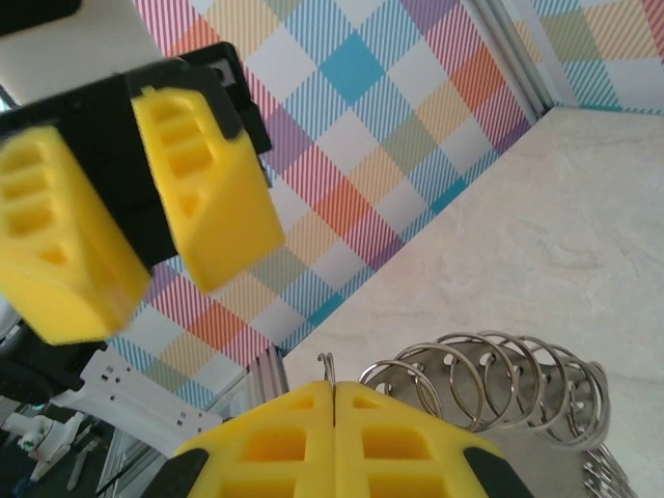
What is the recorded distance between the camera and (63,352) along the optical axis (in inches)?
16.08

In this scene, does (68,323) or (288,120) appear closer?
(68,323)

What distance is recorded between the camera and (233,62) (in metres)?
0.153

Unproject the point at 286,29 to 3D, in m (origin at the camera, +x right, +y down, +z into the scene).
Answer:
(-0.065, -0.355, 0.652)

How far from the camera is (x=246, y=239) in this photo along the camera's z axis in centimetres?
10.0

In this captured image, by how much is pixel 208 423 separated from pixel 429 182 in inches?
23.08

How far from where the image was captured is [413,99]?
74.5 cm

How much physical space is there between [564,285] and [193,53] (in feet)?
1.637

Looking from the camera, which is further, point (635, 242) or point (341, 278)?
point (341, 278)

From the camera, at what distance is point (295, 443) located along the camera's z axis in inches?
2.79

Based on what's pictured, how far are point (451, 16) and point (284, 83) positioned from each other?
1.042 feet

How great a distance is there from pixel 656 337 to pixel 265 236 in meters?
0.452

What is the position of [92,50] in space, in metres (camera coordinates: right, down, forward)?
(-0.081, -0.069, 0.140)

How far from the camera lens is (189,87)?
0.120 m

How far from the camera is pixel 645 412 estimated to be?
36.1 centimetres

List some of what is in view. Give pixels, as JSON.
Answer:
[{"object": "keyring", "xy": [498, 379]}]

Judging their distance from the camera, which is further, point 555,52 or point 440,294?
point 555,52

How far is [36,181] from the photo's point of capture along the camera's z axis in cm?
10.4
